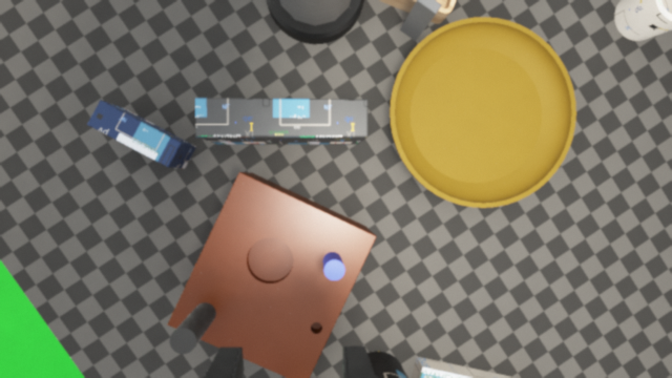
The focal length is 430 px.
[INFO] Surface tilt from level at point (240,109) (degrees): 0
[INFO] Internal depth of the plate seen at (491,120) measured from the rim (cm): 2
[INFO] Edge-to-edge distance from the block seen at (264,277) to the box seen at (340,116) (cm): 3
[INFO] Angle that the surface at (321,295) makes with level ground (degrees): 0
